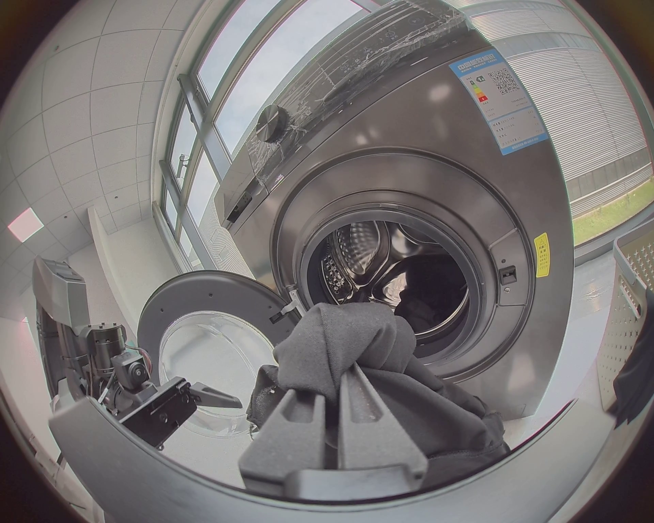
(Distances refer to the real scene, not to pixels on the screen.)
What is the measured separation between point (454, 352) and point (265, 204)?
41.7 cm

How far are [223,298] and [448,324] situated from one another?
1.485 feet

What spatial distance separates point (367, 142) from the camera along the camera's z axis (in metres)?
0.177

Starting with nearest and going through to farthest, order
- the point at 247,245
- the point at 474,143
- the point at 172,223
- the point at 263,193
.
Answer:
the point at 474,143 < the point at 263,193 < the point at 247,245 < the point at 172,223

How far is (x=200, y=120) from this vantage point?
1.116 m

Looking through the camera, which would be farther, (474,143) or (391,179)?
(391,179)

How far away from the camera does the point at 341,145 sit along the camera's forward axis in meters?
0.193

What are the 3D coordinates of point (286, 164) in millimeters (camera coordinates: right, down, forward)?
(-62, -145, 241)

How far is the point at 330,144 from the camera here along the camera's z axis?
0.651ft

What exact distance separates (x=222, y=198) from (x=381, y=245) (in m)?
0.452

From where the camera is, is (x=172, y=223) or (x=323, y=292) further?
(x=172, y=223)

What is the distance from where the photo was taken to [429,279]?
1.606ft

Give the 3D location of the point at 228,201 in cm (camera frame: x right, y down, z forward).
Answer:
(-22.4, -13.6, 35.3)

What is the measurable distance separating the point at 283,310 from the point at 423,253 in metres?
0.404

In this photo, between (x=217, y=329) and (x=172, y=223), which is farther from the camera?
(x=172, y=223)

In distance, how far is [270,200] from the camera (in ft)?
0.955

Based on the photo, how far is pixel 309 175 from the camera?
0.774 feet

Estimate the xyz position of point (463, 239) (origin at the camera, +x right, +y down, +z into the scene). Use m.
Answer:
(0.159, -0.026, 0.176)

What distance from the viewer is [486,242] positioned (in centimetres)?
16.2

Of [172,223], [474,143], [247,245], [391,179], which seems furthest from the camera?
[172,223]

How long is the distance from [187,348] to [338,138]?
48.2cm

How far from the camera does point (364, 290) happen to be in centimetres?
64.4

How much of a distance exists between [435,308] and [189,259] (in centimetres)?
391.1
